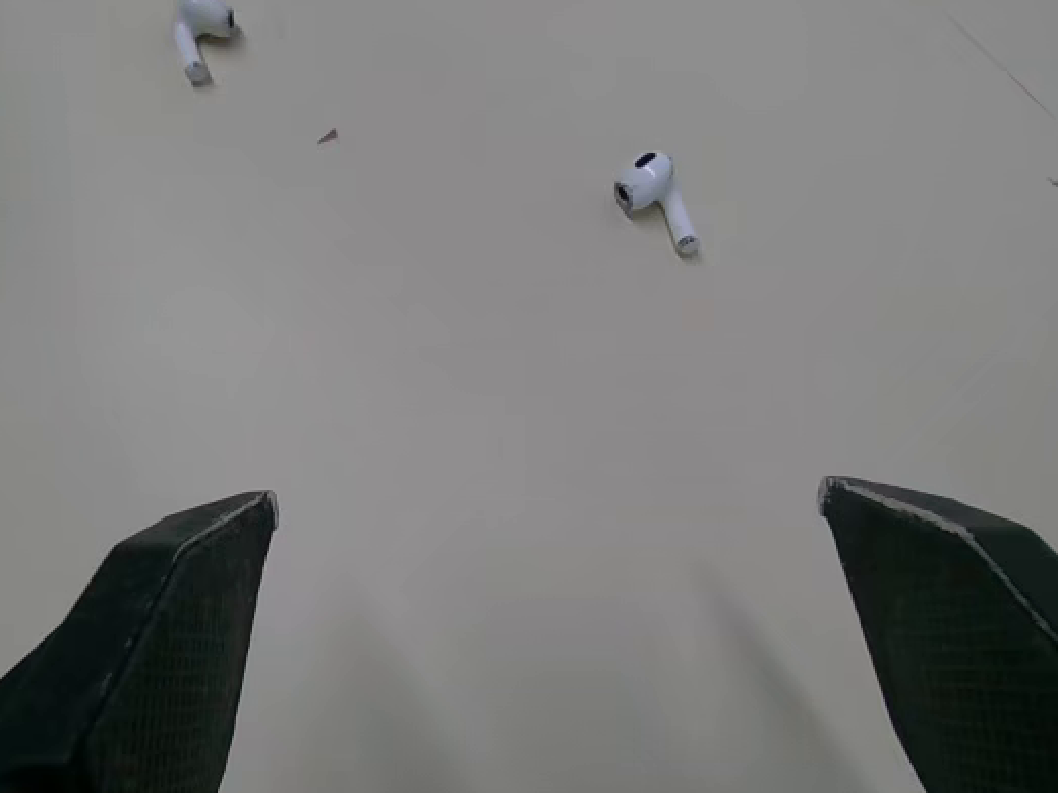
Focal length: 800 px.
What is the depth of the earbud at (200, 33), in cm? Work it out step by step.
True span ≈ 1.6 cm
Edge pixels: (175, 33), (232, 33)
Span in pixels = 232 - 175 = 57 px
Depth = focal length × true span / span in pixels = 800 × 1.6 / 57 = 22.5 cm
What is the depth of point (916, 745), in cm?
8.2
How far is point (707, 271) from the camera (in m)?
0.20
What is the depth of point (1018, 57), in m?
0.25
